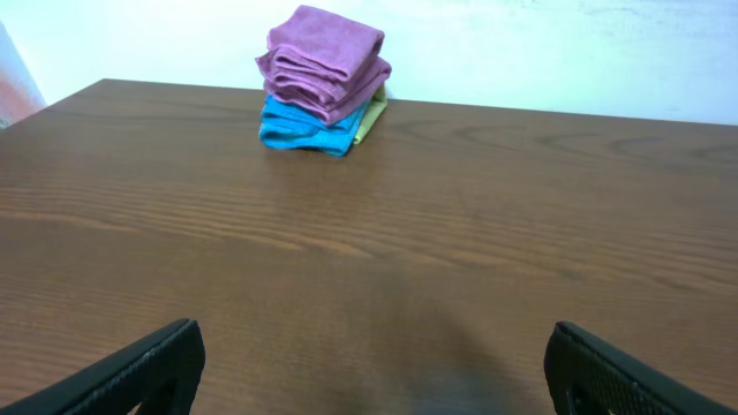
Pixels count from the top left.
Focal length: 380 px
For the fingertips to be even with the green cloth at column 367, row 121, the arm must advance 44.1 centimeters.
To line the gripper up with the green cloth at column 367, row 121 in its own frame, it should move 0.7 centimeters left and 4.7 centimeters down.
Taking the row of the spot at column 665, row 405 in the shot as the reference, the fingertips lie above it.
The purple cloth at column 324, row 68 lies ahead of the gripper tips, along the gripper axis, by 35.8 centimeters.
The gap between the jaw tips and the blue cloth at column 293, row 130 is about 39.0 centimeters.
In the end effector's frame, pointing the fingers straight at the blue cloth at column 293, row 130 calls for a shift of 9.5 centimeters left and 4.3 centimeters down.
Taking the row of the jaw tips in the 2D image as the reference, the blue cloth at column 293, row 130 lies above it.
